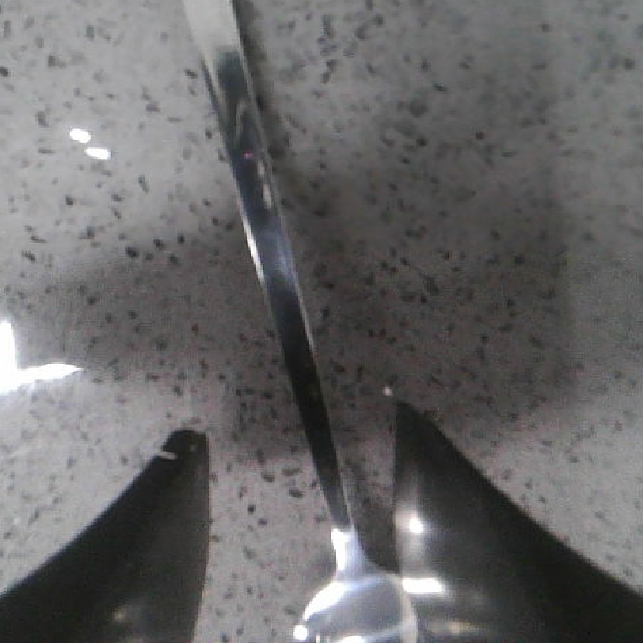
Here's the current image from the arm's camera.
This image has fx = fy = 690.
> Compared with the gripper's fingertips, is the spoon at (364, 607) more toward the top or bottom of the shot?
Bottom.
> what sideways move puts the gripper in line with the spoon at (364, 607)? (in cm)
1.3 cm right.
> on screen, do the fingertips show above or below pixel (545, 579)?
Above.
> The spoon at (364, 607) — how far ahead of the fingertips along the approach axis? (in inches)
0.9 in.
